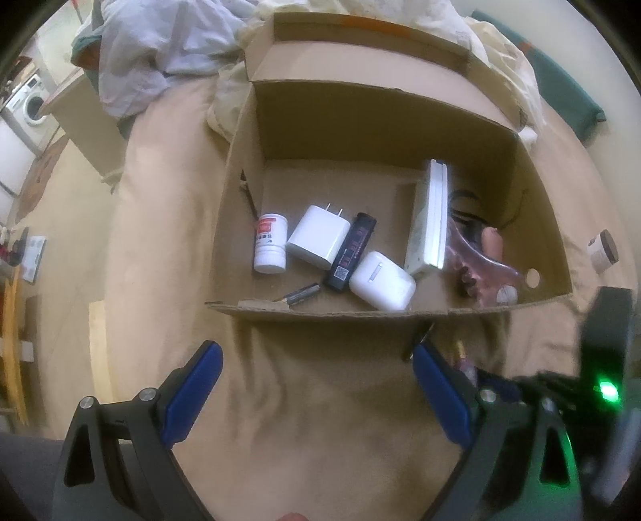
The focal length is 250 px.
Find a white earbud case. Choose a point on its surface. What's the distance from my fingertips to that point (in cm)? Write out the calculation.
Where the fingertips would meet: at (317, 336), depth ≈ 13.1 cm
White earbud case: at (383, 281), depth ≈ 19.6 cm
Forward = object depth - fingertip depth = 19.6 - 13.1 = 6.5 cm
Right of the fingertips ≈ 5.3 cm
Down from the fingertips ≈ -2.8 cm
Total distance = √(forward² + right² + down²) = √(6.5² + 5.3² + (-2.8)²) = 8.8 cm
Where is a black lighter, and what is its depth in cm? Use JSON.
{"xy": [351, 251], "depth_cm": 21.2}
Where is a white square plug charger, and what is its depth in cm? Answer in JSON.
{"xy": [319, 237], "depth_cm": 19.9}
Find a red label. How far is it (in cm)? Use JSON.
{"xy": [264, 226], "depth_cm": 19.9}
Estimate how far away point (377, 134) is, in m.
0.211
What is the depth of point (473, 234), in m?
0.222
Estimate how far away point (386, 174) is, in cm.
25.2
